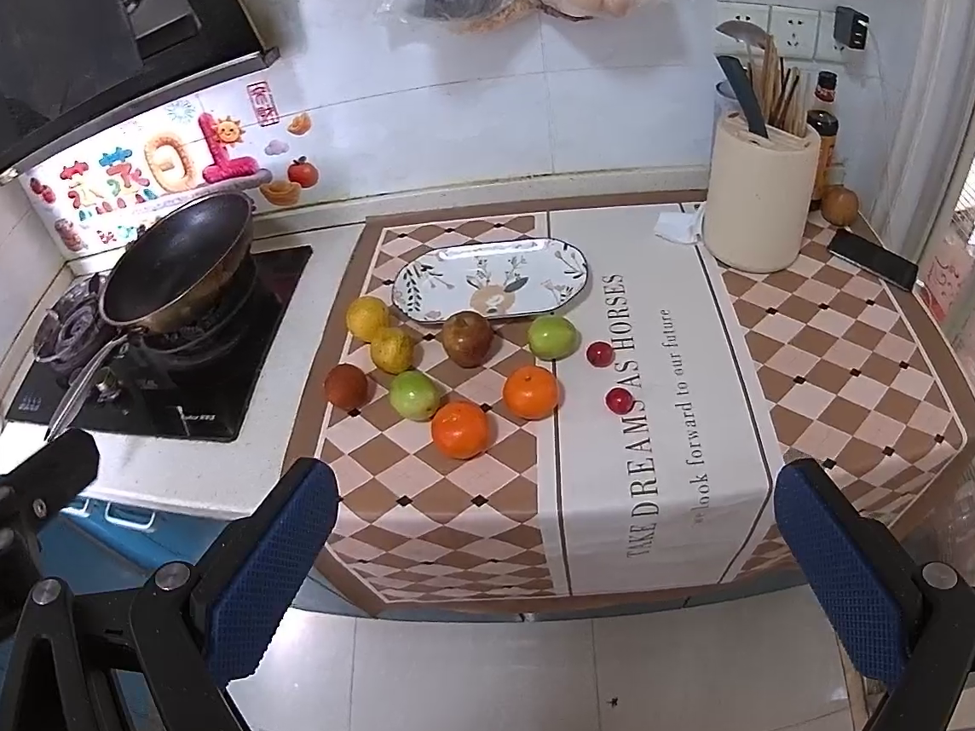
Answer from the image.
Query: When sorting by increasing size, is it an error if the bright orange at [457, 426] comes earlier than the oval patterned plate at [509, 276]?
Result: no
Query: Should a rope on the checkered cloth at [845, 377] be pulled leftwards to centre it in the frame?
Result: yes
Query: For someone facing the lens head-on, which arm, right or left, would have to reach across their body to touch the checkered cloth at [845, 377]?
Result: right
